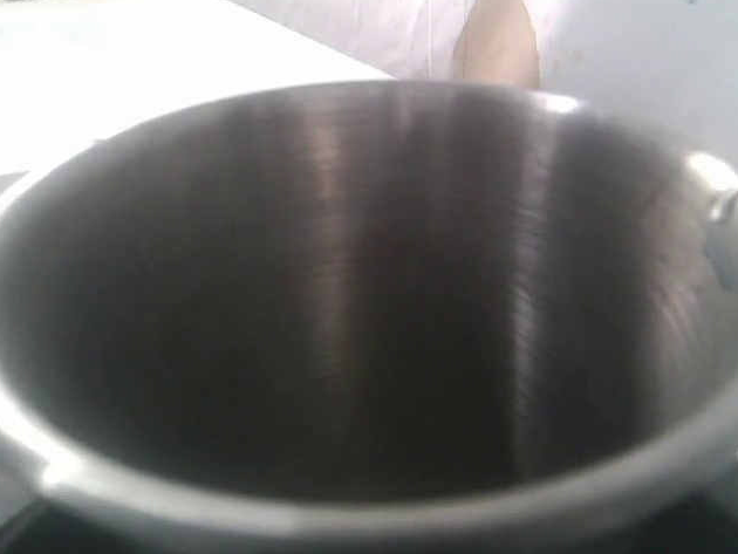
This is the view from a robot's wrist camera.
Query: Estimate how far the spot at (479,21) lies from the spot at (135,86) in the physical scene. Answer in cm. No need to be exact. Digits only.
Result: 31
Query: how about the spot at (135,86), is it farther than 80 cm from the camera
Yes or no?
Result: no
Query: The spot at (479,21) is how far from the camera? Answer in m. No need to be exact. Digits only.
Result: 0.48
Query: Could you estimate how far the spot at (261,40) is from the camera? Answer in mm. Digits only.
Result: 635
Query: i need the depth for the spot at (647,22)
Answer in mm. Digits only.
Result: 362
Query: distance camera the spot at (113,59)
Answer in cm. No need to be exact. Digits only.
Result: 59
